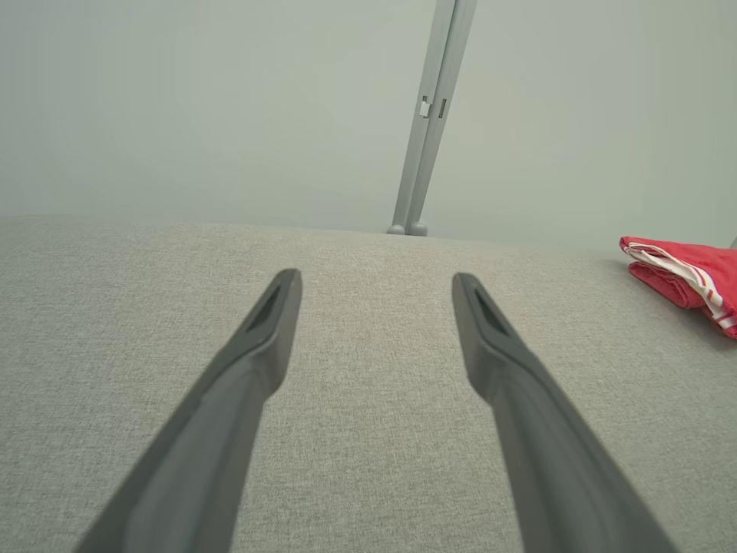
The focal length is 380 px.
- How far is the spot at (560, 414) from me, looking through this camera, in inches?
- approx. 2.7 inches
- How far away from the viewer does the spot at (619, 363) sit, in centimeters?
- approx. 32.1 centimeters
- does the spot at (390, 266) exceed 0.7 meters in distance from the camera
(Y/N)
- N
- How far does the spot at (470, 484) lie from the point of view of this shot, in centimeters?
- approx. 21.6 centimeters
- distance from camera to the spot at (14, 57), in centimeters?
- approx. 51.7 centimeters
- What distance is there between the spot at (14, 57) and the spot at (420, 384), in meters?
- approx. 0.749 meters
